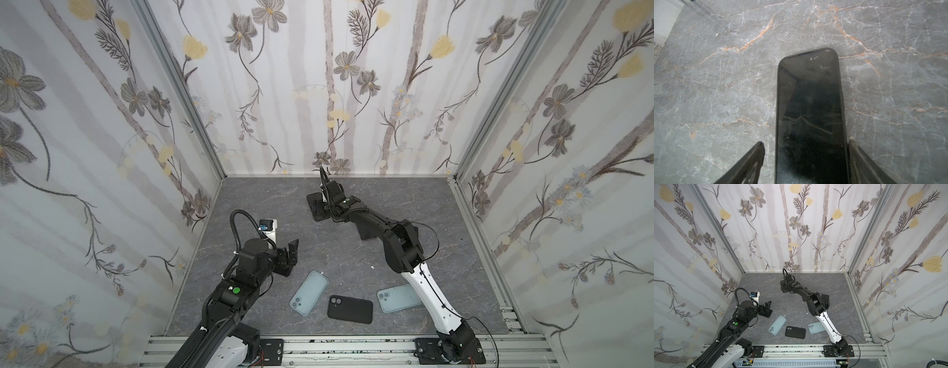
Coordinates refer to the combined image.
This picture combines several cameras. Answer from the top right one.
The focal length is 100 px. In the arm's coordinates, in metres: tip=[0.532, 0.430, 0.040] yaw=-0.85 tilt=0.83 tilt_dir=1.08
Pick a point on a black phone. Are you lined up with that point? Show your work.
Black phone: pixel (809, 98)
Spot straight below the gripper: (807, 145)
Error right in the picture ≈ 0.004 m
Error up in the picture ≈ 0.043 m
Picture right, in the arm's axes = (cos(yaw), sin(yaw)) = (cos(-0.85), sin(-0.85)) = (0.660, -0.751)
Picture up, in the arm's axes = (-sin(yaw), cos(yaw)) = (0.751, 0.660)
Move = error right × picture right + error up × picture up = 0.004 × (0.660, -0.751) + 0.043 × (0.751, 0.660) = (0.035, 0.025) m
Goal = tip + move = (0.532, 0.430) + (0.035, 0.025) = (0.567, 0.455) m
Length of the move = √(0.035² + 0.025²) = 0.043 m
Lined up (within 0.02 m)? 0.043 ≥ 0.02, so no
